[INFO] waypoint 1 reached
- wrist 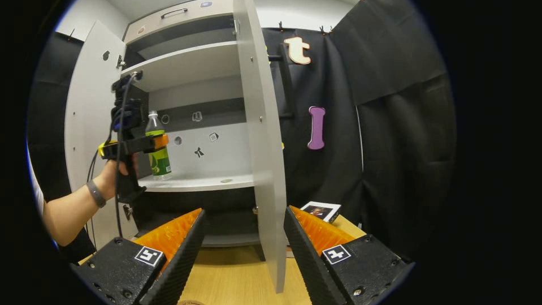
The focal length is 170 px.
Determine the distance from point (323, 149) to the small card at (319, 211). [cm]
50.4
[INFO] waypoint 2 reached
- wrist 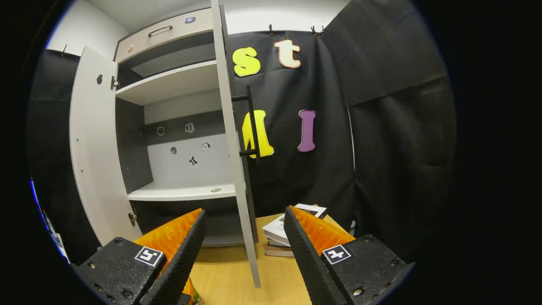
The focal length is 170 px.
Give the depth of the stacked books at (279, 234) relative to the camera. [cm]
51.1
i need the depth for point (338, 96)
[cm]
100.5
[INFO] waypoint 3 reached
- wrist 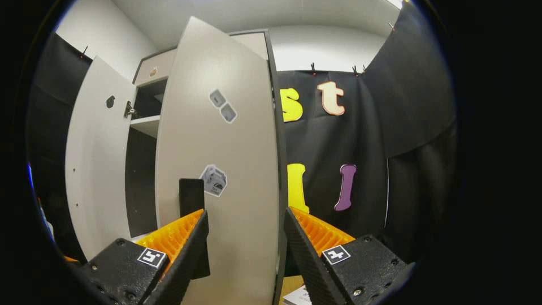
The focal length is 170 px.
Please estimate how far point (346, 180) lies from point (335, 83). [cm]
65.1
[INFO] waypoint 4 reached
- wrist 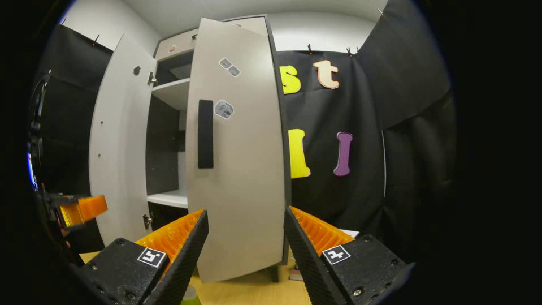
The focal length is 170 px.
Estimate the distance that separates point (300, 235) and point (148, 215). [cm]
60.6
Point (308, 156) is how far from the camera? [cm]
90.8
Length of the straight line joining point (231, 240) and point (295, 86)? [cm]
92.3
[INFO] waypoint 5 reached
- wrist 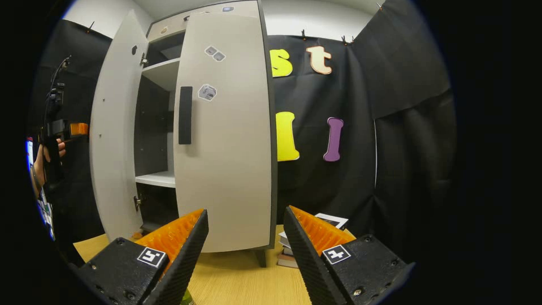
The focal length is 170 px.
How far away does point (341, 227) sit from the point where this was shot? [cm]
48.8
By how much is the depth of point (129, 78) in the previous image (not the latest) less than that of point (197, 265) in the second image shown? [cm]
9.6
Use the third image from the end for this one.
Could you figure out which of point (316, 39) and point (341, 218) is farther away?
point (316, 39)
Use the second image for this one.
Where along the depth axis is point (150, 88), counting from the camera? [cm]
45.2
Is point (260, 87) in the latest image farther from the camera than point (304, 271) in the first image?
Yes.
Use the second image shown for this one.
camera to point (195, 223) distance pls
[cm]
11.3
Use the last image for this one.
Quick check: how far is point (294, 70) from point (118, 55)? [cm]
88.9
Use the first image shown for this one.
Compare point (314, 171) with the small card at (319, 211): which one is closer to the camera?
small card at (319, 211)
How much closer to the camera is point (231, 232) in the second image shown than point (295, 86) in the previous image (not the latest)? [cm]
38.4
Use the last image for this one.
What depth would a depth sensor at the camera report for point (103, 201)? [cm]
27.3
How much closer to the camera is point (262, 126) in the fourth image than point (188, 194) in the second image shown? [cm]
10.5
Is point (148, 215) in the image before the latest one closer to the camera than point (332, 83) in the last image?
Yes.
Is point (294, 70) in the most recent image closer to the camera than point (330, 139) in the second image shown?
Yes.
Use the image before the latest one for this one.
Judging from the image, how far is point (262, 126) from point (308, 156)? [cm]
58.3
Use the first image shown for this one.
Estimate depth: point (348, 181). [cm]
103.0
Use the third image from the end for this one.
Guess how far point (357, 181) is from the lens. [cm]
82.9
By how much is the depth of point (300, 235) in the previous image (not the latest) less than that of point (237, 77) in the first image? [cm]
55.3
